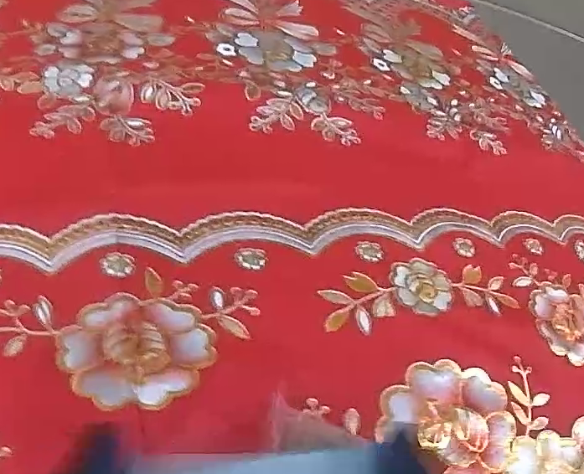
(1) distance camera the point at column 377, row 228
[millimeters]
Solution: 223 millimeters
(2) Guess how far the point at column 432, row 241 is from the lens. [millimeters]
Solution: 229 millimeters
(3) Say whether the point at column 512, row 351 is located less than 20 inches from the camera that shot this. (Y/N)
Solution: Y
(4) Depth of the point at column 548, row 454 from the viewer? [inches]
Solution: 6.9 inches
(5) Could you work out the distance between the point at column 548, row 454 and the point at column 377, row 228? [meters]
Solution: 0.121 meters
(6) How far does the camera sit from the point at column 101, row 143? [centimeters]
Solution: 21.2 centimeters
